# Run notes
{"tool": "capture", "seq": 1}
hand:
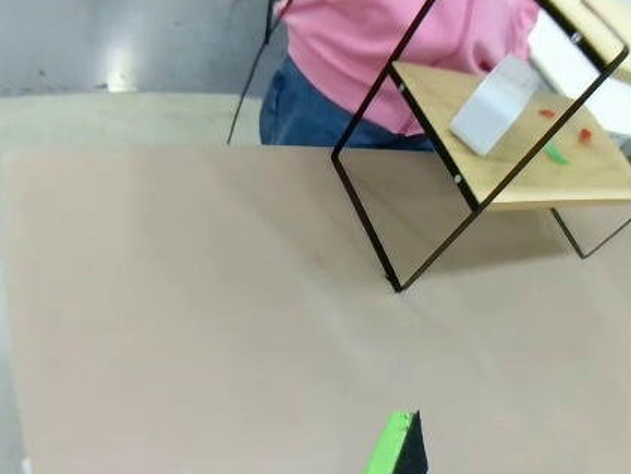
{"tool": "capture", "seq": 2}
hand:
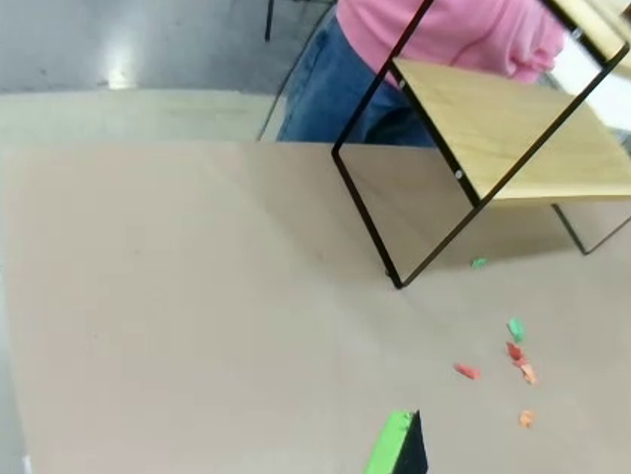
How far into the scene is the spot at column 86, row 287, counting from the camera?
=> 48.3cm
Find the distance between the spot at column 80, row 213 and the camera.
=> 52.8cm
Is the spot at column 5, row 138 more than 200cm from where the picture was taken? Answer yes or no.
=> no
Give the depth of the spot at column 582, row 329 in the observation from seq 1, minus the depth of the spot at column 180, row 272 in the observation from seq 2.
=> 22.1cm
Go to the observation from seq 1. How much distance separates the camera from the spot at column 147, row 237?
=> 57.1cm
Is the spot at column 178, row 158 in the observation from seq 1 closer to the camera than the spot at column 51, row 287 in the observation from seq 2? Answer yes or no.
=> no
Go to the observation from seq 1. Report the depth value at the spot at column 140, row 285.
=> 53.1cm
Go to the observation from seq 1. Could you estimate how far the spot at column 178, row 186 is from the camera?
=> 63.5cm
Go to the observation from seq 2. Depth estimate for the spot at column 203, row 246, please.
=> 60.4cm
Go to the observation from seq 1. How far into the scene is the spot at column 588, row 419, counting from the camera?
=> 67.3cm
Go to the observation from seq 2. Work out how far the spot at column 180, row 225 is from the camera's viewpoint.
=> 60.0cm
